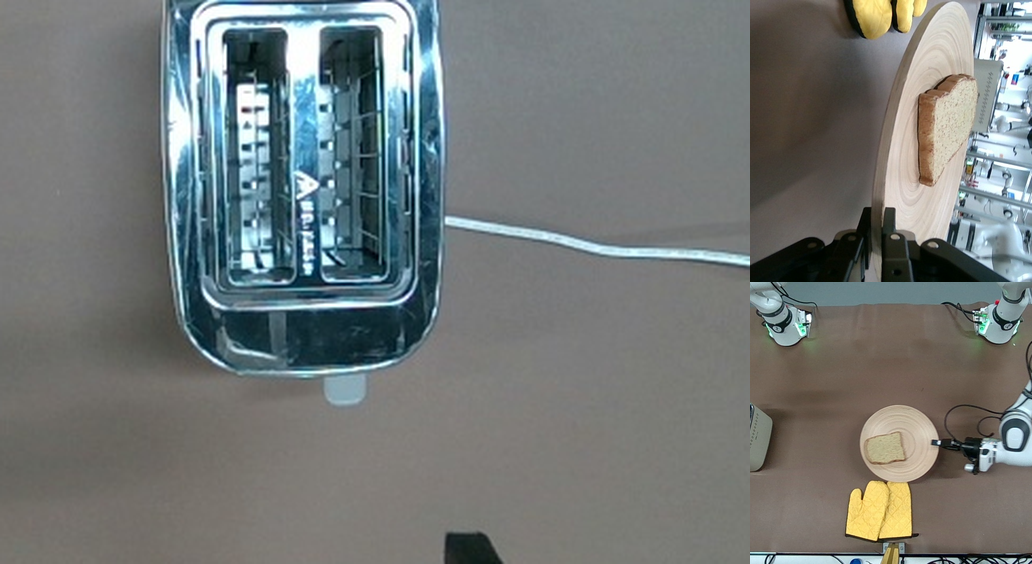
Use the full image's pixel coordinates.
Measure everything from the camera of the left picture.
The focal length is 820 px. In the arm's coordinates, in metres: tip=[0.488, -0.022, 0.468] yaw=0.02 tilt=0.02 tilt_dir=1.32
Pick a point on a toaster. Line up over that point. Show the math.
Toaster: pixel (303, 151)
Where the gripper would land: (228, 310)
Gap right in the picture: about 0.042 m
Gap up in the picture: about 0.087 m
Picture right, in the arm's axes = (cos(yaw), sin(yaw)) = (cos(0.02), sin(0.02)) = (1.000, 0.020)
Picture up, in the arm's axes = (-sin(yaw), cos(yaw)) = (-0.020, 1.000)
Move = gap right * picture right + gap up * picture up = 0.042 * (1.000, 0.020) + 0.087 * (-0.020, 1.000) = (0.040, 0.088) m
New position = tip + move = (0.488, -0.022) + (0.040, 0.088) = (0.528, 0.066) m
Length of the move = sqrt(0.040^2 + 0.088^2) = 0.097 m
Lined up already (within 0.02 m)? 0.097 >= 0.02, so no
